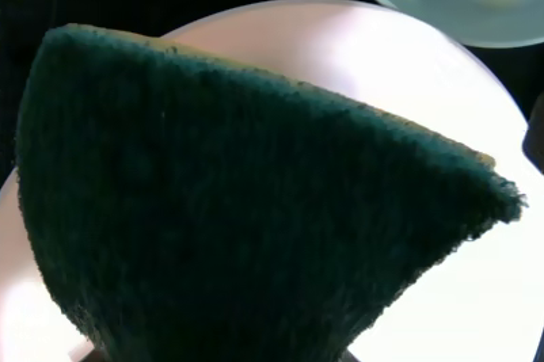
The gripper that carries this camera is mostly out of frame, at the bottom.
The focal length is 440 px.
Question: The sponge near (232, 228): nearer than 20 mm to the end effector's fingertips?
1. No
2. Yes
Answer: 1

